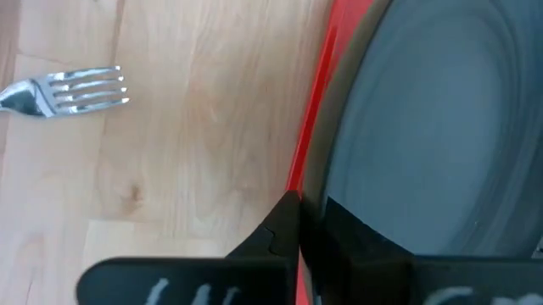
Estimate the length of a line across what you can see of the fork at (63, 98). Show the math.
Physical size ≈ 2.6 cm
Opposite edges: (60, 72), (66, 116)
Size in the image = √((66 − 60)² + (116 − 72)²) = 44 px
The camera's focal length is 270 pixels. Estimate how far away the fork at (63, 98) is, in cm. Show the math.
Depth = focal length × physical size / size in the image = 270 × 2.6 / 44 = 16.0 cm
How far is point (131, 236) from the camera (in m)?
0.20
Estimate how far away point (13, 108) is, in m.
0.16
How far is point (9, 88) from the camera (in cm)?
15.6
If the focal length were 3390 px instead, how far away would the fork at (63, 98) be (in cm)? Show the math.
Depth = focal length × physical size / size in the image = 3390 × 2.6 / 44 = 200.3 cm
